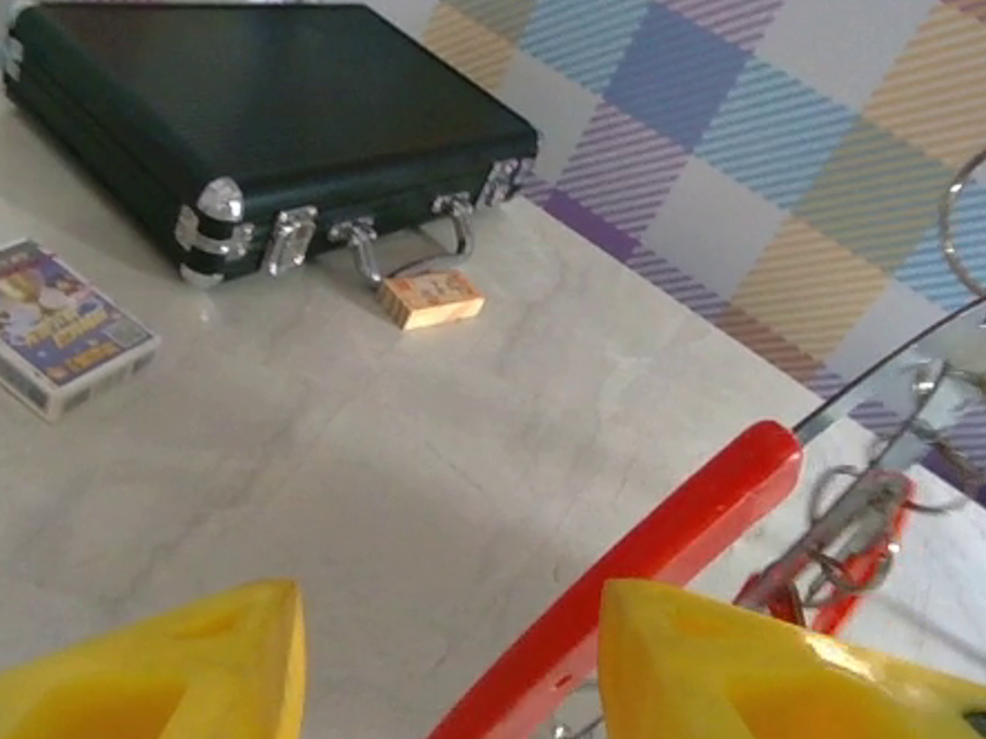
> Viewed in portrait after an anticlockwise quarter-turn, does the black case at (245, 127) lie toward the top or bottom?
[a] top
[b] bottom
b
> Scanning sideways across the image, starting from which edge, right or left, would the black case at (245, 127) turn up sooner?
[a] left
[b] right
a
